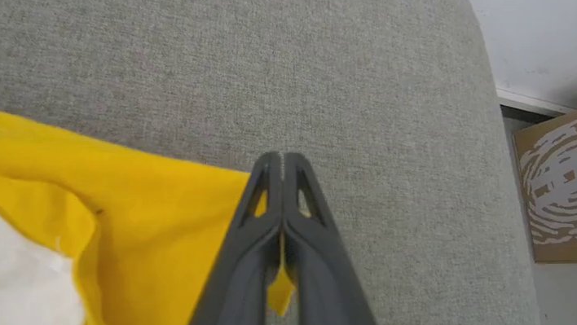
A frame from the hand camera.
sensor-to-spot at pixel (537, 23) distance	50 cm
the spot at pixel (397, 106) distance from the spot at pixel (519, 279)	12 cm
more distant of the spot at pixel (556, 195) / the spot at pixel (473, 135)	the spot at pixel (556, 195)
Distance (the spot at pixel (556, 195), the spot at pixel (523, 63))	23 cm
